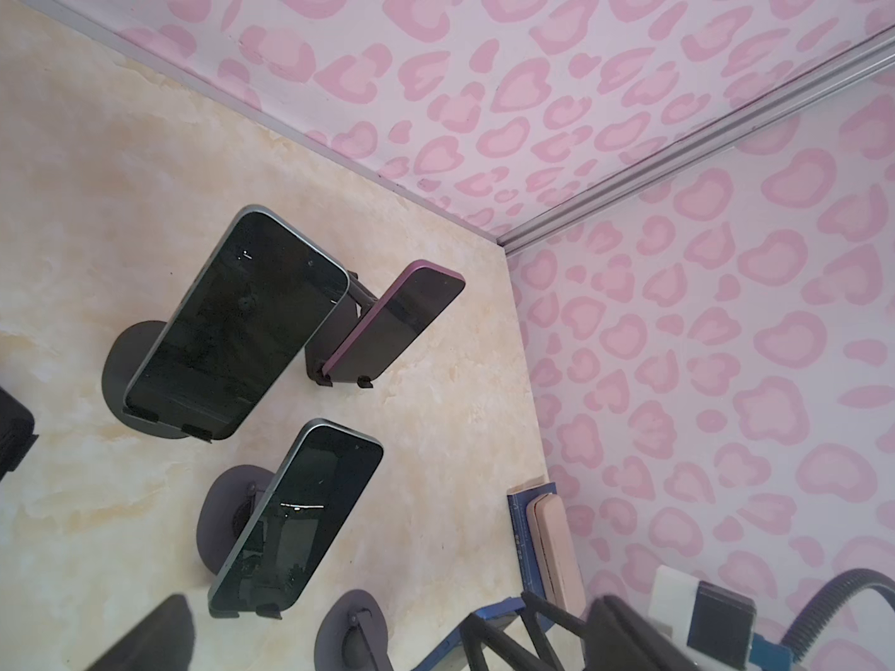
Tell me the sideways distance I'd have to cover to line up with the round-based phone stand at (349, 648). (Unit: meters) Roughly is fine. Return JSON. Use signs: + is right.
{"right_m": -0.03}
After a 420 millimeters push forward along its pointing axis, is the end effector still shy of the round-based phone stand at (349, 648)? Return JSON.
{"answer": false}
